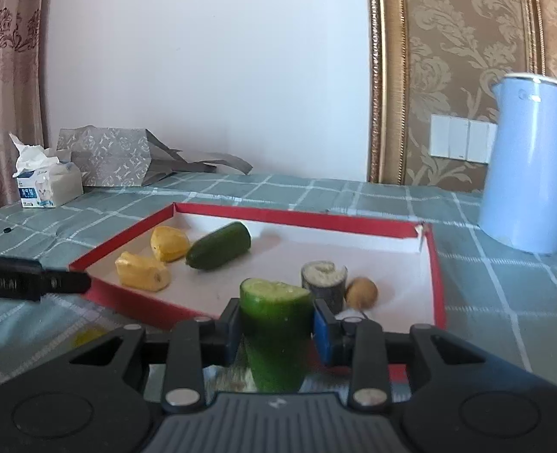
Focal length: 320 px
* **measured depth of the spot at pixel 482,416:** 44 mm
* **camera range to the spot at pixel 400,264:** 310 mm
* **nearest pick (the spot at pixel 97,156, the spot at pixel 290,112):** the spot at pixel 97,156
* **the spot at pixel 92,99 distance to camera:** 934 mm
